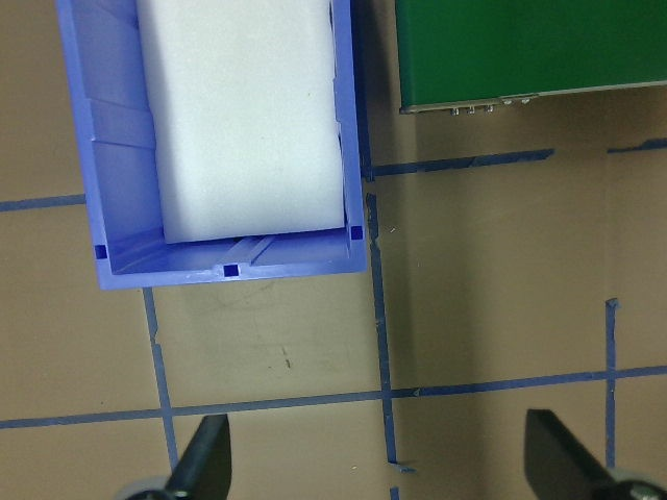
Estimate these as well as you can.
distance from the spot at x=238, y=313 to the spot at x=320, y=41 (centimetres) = 27.1
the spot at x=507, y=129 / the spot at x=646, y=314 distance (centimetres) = 23.3
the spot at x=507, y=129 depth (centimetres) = 45.6
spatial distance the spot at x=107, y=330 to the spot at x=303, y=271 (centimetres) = 27.4
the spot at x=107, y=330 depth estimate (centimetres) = 50.2
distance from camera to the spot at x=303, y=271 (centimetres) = 34.6
